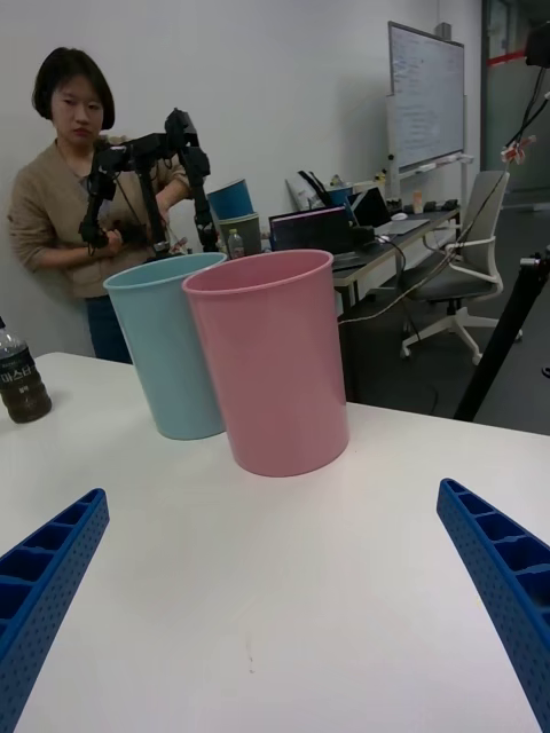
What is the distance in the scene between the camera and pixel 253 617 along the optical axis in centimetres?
34.4

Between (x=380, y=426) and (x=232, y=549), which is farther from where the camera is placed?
(x=380, y=426)

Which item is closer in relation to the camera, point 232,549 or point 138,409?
point 232,549

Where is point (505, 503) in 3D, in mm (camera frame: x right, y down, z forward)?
(211, 120, 400)

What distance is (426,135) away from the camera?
350.6cm

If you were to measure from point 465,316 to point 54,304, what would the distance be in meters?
2.128

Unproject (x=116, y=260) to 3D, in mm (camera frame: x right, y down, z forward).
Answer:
(-519, -369, 1515)

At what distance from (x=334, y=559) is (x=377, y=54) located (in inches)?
150.87

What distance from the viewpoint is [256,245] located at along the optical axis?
1692 mm

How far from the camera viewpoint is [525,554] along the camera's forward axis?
4.63 inches

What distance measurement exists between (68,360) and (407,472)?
82.8 cm

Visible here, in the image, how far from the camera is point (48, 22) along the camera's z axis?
1561 mm

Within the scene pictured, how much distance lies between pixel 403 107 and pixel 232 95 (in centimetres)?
162.8

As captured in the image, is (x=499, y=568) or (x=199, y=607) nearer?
(x=499, y=568)

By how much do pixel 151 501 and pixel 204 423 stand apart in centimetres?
13.3

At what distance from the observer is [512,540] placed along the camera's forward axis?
0.119m

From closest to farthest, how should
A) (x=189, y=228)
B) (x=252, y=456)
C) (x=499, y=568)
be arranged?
(x=499, y=568) → (x=252, y=456) → (x=189, y=228)

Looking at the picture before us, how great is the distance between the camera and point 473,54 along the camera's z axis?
4.688 metres

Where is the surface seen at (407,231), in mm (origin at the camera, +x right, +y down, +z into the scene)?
(583, -588, 1911)

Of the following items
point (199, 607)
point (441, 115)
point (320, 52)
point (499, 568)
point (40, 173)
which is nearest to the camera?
point (499, 568)

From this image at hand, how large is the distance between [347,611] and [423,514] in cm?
11.9

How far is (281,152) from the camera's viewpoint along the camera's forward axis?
2.492 metres

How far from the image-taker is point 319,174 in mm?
2778
